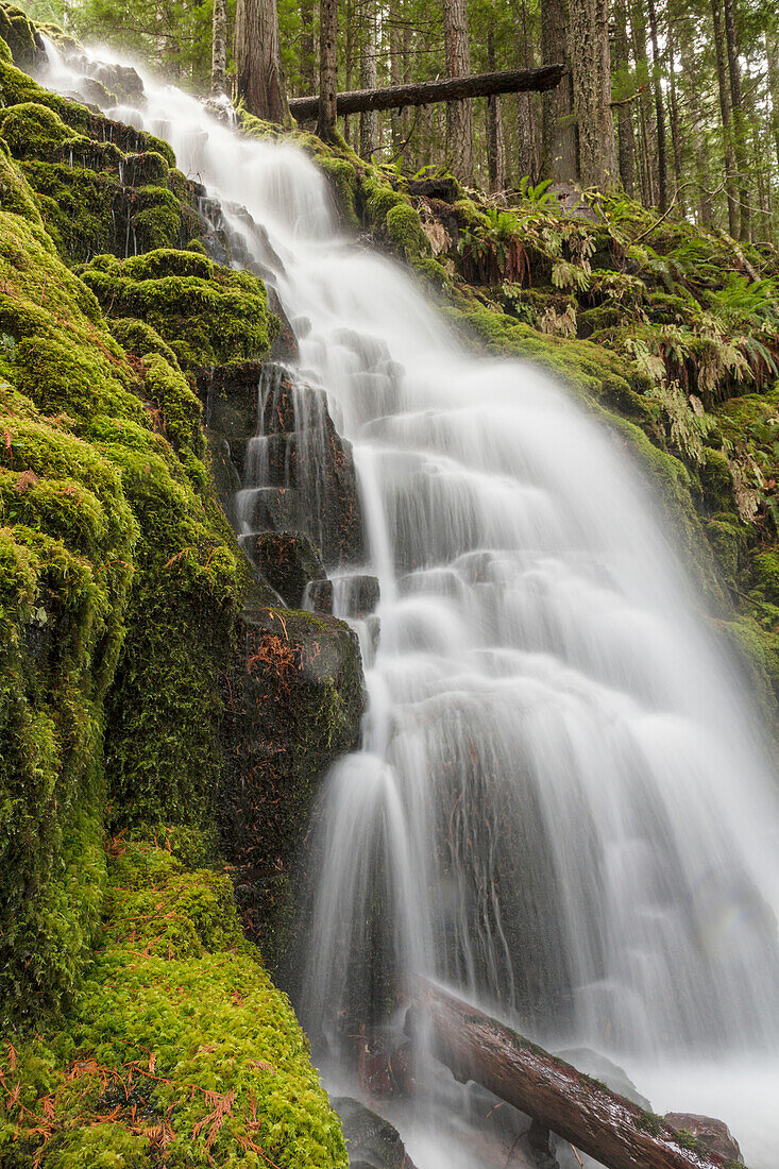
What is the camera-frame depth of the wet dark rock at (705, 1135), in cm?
267.2
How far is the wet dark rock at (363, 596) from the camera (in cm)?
445.7
